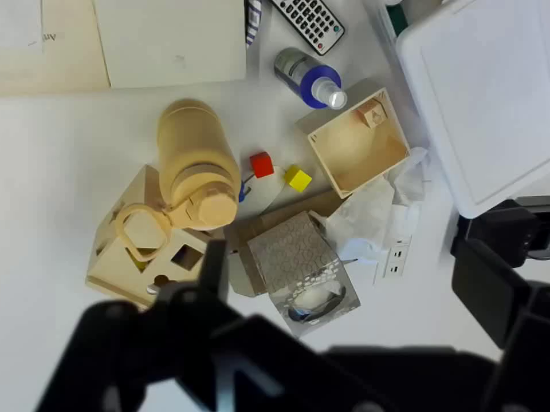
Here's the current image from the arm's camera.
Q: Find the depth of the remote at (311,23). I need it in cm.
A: 58.1
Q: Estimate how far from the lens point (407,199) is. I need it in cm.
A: 76.4
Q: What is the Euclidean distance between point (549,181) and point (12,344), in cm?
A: 105.3
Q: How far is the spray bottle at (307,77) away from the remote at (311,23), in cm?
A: 13.6
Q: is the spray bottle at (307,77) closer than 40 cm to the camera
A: no
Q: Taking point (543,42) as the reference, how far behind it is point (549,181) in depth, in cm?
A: 26.1
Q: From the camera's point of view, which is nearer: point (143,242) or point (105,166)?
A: point (143,242)
